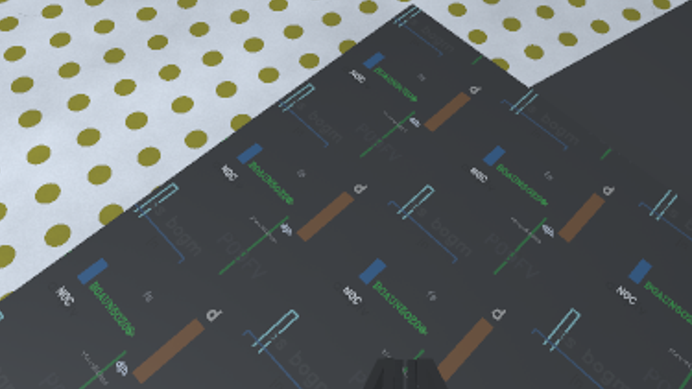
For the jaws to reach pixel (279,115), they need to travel 43 millimeters to the left, 39 millimeters up and 94 millimeters forward.
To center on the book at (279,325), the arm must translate left.
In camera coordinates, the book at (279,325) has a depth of 176 millimeters.
